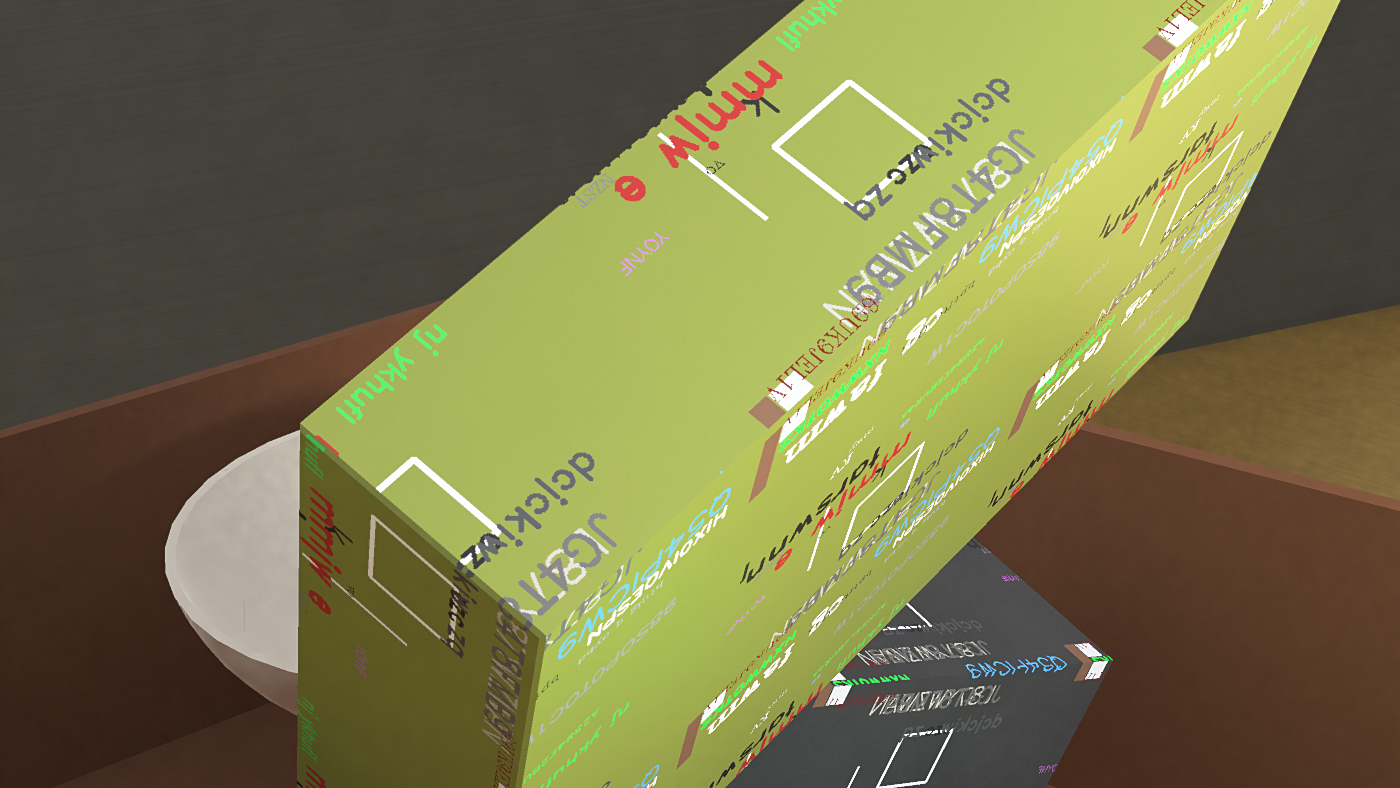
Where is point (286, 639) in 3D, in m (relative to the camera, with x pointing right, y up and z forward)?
(-0.124, -0.074, 0.887)

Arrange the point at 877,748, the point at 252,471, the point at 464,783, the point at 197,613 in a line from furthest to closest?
the point at 252,471 > the point at 197,613 > the point at 877,748 > the point at 464,783

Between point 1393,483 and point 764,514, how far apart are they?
2.82m

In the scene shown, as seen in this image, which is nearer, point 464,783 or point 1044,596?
point 464,783

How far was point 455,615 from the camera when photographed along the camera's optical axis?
48.4 cm

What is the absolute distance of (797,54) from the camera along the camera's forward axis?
0.53 meters

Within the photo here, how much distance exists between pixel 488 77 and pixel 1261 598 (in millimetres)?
2443

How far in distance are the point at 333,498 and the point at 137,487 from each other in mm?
455

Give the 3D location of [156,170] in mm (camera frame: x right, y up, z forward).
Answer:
(-562, 231, 3056)

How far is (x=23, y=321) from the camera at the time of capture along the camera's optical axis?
3.03m

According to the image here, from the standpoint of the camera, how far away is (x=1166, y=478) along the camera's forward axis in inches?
32.84

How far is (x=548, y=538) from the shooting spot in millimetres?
475

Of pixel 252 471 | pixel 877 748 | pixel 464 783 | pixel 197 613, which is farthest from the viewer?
pixel 252 471

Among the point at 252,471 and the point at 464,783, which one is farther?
the point at 252,471

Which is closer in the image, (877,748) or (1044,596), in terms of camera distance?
(877,748)

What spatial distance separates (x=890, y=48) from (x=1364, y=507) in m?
0.30

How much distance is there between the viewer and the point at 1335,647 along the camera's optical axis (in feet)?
2.64

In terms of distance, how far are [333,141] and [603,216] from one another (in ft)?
8.74

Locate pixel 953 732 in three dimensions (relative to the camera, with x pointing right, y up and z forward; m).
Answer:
(0.066, -0.088, 0.768)

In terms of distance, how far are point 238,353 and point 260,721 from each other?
7.264ft

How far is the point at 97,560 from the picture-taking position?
923mm

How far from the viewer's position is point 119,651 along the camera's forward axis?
0.94m

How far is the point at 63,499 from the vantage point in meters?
0.91
